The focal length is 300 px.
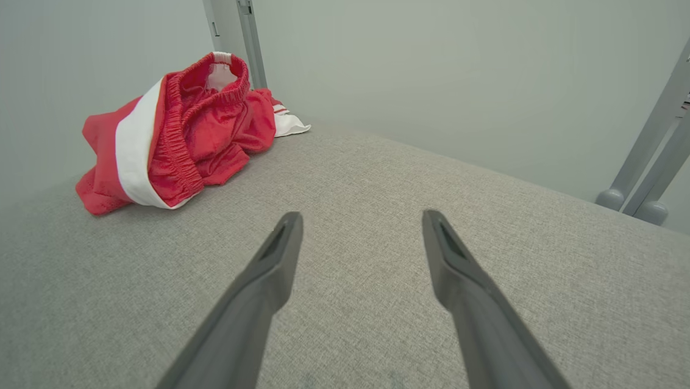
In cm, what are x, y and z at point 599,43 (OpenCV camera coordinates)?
(40.5, -24.0, 45.8)

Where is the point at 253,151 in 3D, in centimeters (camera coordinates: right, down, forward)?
(-11.3, -5.4, 38.1)

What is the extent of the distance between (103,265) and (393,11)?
2.203 feet

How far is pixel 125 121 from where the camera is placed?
28.8 cm

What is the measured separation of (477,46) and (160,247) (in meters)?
0.616

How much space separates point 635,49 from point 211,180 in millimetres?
632

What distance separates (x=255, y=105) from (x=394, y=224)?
0.279m

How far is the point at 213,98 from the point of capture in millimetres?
325

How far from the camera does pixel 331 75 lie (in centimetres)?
82.8

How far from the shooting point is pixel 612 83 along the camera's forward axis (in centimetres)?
46.9

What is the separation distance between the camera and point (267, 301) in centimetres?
7.8

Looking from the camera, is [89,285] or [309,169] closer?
[89,285]

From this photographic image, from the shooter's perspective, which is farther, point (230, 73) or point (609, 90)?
point (609, 90)

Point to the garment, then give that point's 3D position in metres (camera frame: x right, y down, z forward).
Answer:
(169, 135), at (-0.169, -0.056, 0.294)

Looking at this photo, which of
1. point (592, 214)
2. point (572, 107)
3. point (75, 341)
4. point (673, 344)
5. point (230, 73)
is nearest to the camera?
point (673, 344)

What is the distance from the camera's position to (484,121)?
0.631m

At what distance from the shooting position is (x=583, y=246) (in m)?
0.246

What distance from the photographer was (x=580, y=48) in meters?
0.476
